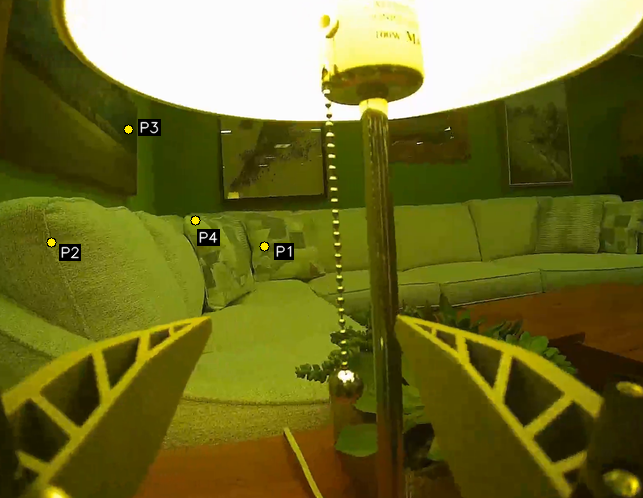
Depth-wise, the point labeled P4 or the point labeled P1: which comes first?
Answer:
the point labeled P4
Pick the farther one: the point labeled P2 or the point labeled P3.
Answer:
the point labeled P3
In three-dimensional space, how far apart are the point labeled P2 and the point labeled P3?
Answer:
1.45m
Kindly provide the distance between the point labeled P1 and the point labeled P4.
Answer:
0.60m
